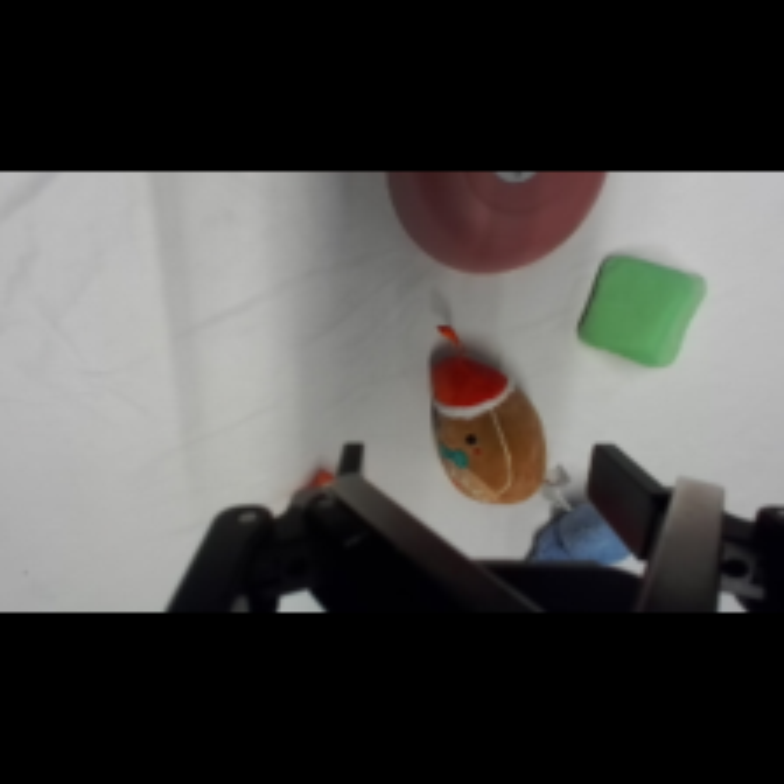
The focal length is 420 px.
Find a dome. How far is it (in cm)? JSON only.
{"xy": [495, 215], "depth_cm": 30.2}
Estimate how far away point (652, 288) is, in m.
0.35
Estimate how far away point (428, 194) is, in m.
0.30
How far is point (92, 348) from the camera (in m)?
0.37
